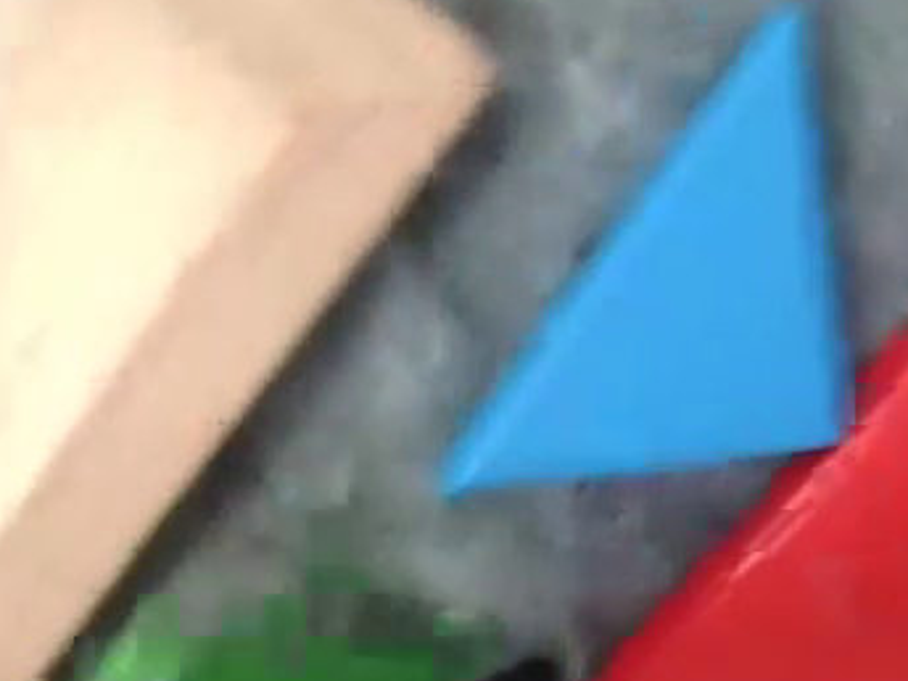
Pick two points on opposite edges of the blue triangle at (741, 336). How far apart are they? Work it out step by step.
True size: about 2.5 cm
Edges: (606, 237), (851, 416)
Size in pixels = sqrt((851 - 606)^2 + (416 - 237)^2) = 303 px
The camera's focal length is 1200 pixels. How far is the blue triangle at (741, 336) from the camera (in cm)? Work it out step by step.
Distance = focal length * true size / size in pixels = 1200 * 2.5 / 303 = 9.9 cm
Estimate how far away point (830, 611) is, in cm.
10.7
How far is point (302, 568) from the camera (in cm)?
11.2
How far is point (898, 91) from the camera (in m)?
0.10
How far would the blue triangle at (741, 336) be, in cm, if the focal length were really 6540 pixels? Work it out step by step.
Distance = focal length * true size / size in pixels = 6540 * 2.5 / 303 = 54.0 cm
